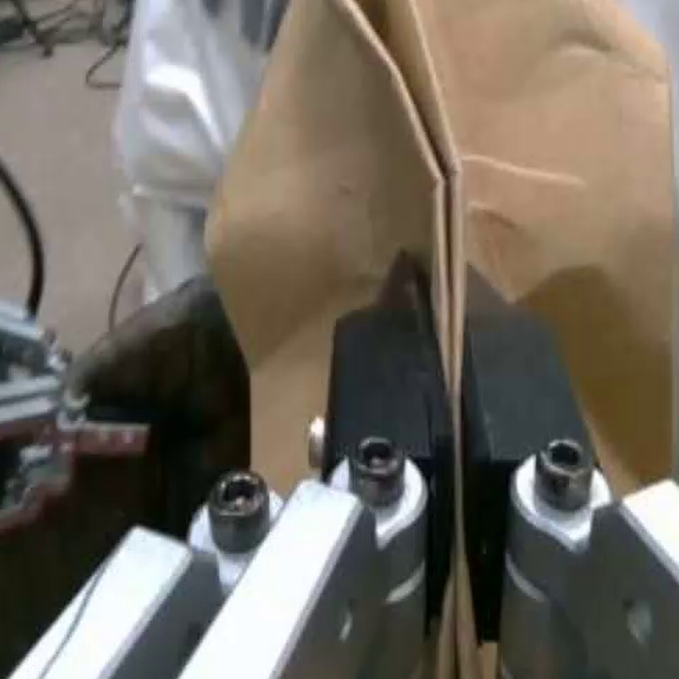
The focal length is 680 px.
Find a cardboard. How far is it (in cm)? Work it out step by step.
Position in the image: (488, 60)
Edge pixels: (239, 143), (670, 145)
Apparent size = sqrt((670 - 239)^2 + (145 - 143)^2) = 431 px
Physical size ≈ 10.1 cm
Depth = focal length * physical size / apparent size = 680 * 10.1 / 431 = 15.9 cm
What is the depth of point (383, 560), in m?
0.089
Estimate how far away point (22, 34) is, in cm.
193.3
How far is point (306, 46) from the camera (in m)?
0.156
